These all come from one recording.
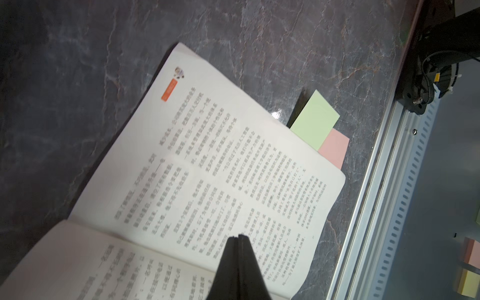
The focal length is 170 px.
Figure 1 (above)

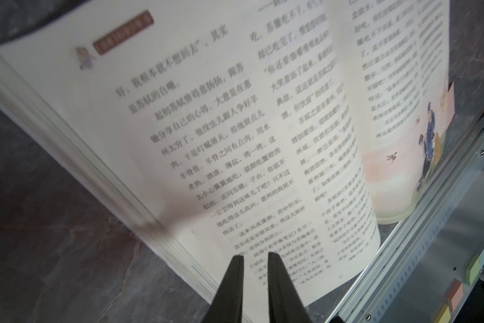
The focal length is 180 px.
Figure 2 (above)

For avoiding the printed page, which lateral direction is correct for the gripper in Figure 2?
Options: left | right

left

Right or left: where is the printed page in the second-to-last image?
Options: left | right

left

